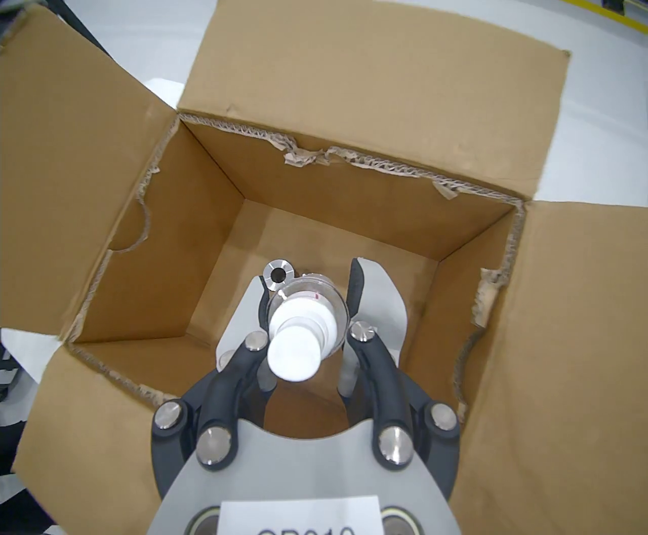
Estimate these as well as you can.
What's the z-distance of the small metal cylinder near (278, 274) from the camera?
~29.5 cm

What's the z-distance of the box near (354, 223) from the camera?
~30.3 cm

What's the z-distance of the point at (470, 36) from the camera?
~16.6 cm

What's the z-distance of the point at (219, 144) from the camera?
~24.4 cm

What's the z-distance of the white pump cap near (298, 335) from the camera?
~8.4 cm

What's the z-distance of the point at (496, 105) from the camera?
~16.3 cm

